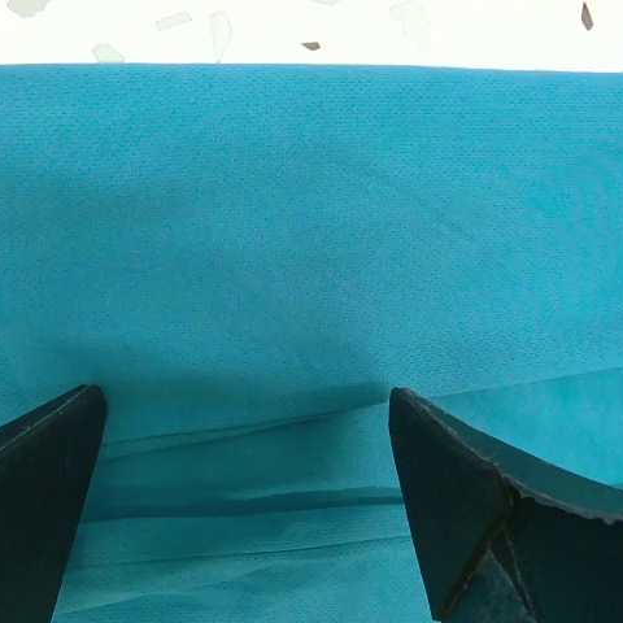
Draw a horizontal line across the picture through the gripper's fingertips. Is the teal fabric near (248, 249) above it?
yes
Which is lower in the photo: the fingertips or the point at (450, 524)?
the point at (450, 524)
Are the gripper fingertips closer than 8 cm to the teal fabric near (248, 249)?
yes
